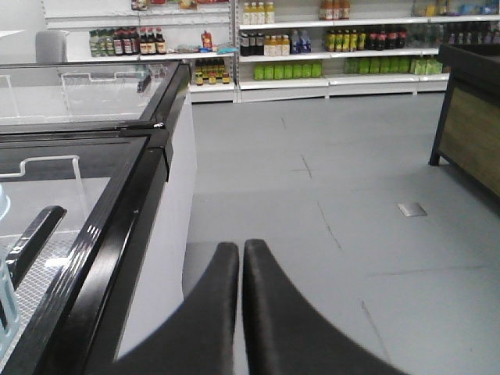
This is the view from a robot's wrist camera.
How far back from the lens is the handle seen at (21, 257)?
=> 468 millimetres
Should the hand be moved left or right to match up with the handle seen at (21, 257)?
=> left
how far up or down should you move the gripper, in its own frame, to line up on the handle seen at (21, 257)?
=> down 198 millimetres
